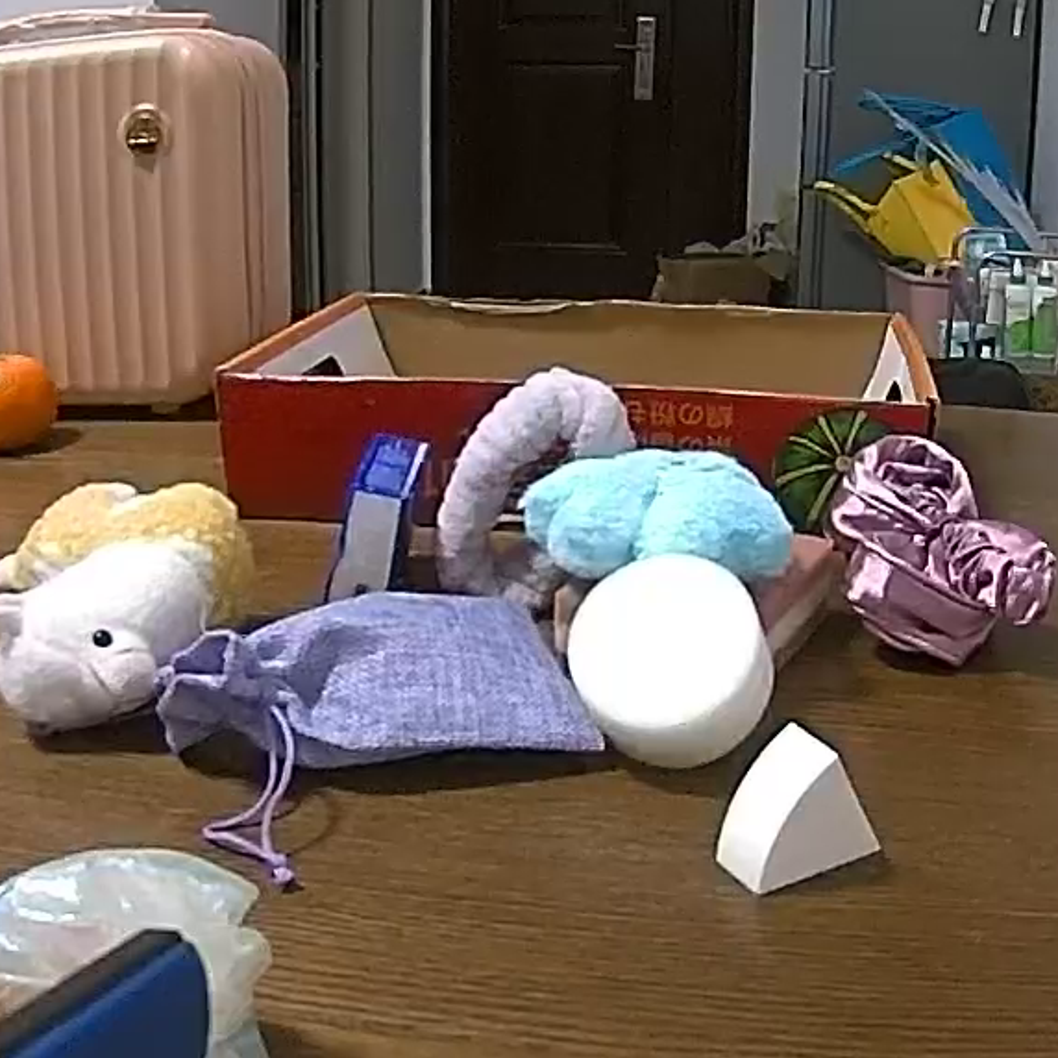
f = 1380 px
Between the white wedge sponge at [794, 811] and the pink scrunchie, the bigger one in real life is the pink scrunchie.
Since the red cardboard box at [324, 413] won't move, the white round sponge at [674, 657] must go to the left in the image to meet it.
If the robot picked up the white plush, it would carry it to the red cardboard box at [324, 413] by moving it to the right in the frame.
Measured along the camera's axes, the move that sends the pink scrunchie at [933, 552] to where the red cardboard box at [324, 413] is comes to 0.25 m to the left, 0.07 m up and 0.08 m forward.
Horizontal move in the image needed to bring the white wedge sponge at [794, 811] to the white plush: left.
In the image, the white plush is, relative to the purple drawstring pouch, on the left.
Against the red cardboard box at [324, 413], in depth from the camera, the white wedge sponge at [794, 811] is closer.
